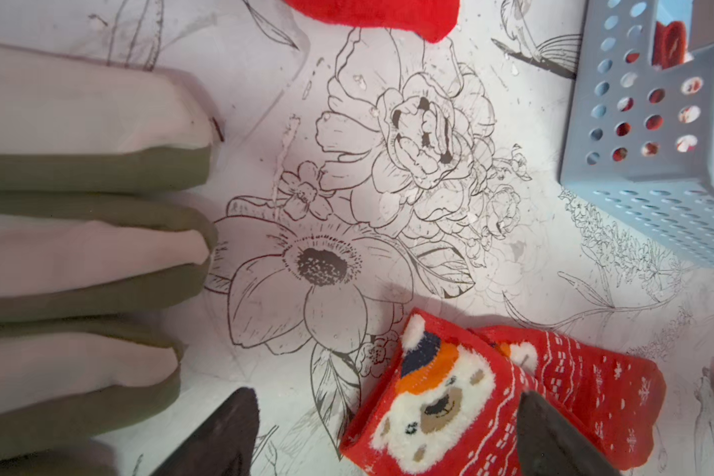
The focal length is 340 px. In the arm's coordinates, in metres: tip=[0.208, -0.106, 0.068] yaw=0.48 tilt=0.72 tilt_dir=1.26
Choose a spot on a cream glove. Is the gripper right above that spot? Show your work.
Cream glove: at (55, 247)
Going straight down, the gripper lands at: (315, 343)
Error right in the image: about -0.081 m
Error up in the image: about 0.043 m
Image right, in the arm's axes = (cos(yaw), sin(yaw)) = (cos(0.48), sin(0.48)) = (0.887, 0.462)
Image up, in the arm's axes = (-sin(yaw), cos(yaw)) = (-0.462, 0.887)
Move = error right * image right + error up * image up = -0.081 * (0.887, 0.462) + 0.043 * (-0.462, 0.887) = (-0.092, 0.001) m
Goal = tip + move = (0.208, -0.106) + (-0.092, 0.001) = (0.116, -0.105) m
Distance to move = sqrt((-0.092)^2 + 0.001^2) = 0.092 m
Lined up (within 0.02 m)? 0.092 >= 0.02, so no
